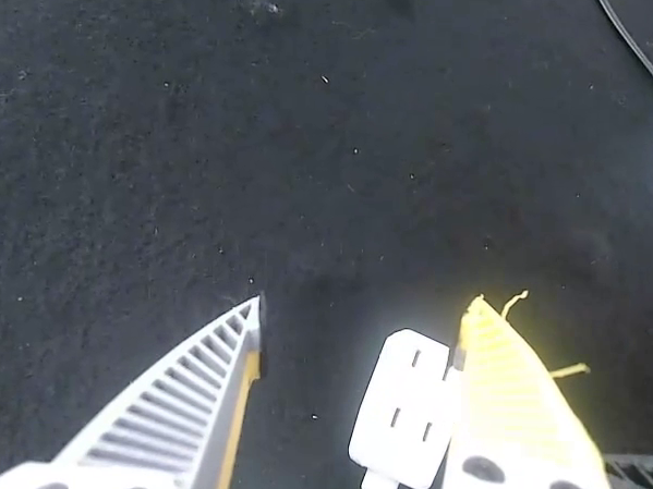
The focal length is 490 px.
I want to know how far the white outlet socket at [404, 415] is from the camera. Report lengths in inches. Estimated at 6.7 in.
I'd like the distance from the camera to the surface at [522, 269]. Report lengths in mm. It's roughly 217 mm from the lens.
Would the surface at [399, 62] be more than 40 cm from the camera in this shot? No.
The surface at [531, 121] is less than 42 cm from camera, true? Yes.
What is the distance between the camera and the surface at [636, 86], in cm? 27.0 cm from the camera.
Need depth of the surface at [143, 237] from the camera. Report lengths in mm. The camera is 192 mm from the surface at [143, 237].
